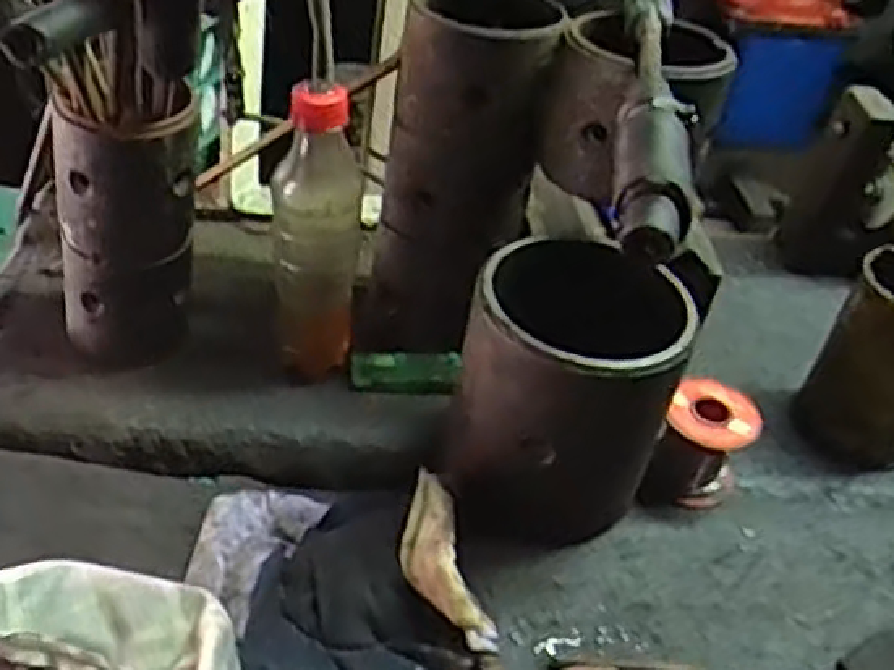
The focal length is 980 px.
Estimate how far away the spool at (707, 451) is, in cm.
55.4
